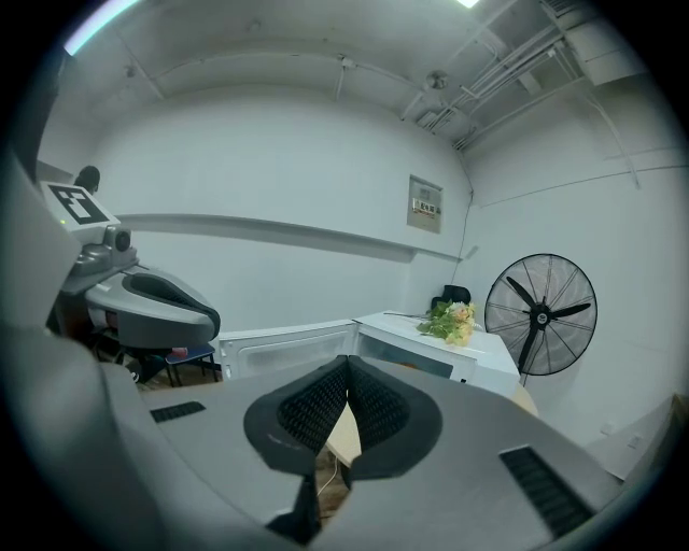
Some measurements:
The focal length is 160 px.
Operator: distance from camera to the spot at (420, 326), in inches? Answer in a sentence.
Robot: From the lens, the spot at (420, 326) is about 16.0in away.
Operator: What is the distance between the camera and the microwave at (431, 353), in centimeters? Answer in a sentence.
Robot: The microwave at (431, 353) appears at a camera distance of 34.4cm.
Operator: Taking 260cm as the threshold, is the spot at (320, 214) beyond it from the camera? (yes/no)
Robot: No.
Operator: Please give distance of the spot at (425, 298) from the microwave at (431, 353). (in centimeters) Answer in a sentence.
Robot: The distance separating the spot at (425, 298) and the microwave at (431, 353) is roughly 150.1cm.
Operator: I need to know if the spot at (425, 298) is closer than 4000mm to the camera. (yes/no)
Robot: Yes.
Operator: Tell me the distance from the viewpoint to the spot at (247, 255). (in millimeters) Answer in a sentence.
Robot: The distance between the lens and the spot at (247, 255) is 1233mm.
